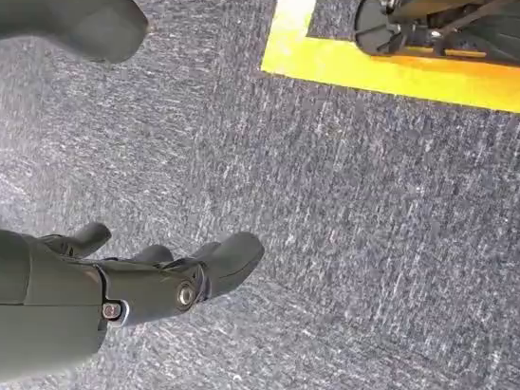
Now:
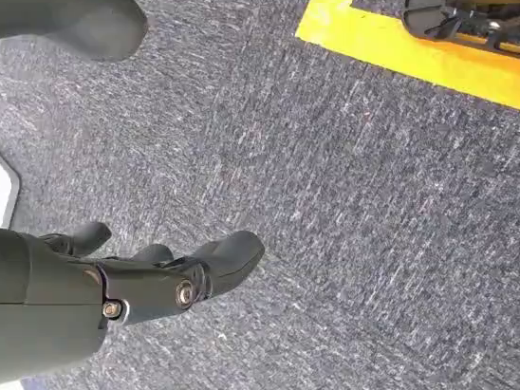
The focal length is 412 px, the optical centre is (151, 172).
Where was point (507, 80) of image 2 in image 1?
[459, 82]
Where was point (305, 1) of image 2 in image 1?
[264, 38]
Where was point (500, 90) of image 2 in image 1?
[455, 92]
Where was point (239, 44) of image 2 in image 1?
[210, 84]
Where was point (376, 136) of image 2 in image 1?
[352, 150]
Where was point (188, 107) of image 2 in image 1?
[171, 150]
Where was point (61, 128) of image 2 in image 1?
[50, 189]
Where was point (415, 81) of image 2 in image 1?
[377, 94]
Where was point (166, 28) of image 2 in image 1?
[140, 80]
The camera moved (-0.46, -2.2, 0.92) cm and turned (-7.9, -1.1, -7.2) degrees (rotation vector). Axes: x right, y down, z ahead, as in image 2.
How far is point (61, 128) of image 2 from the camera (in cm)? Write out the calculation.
In image 1: (50, 189)
Lens distortion: small
Without the rotation = (50, 189) rotated by (7.9, 1.1, 7.2) degrees = (60, 120)
Parallax in y = 120 - 128 = -8 px, too small to triangulate
Estimated depth ≈ 101.9 cm
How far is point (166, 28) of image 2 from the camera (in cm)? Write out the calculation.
In image 1: (140, 80)
Lens distortion: small
Without the rotation = (140, 80) rotated by (7.9, 1.1, 7.2) degrees = (163, 18)
Parallax in y = 18 - 28 = -10 px
Pixels from centre = 18 - 172 = -154 px
Depth = (focal length · move down - pixels from centre · move ahead) / parallax = (412 · (-2.2) - (-154) · 0.92) / (-10) = (-906.4 - (-141.68)) / (-10) = -764.72 / (-10) = 76.5 cm
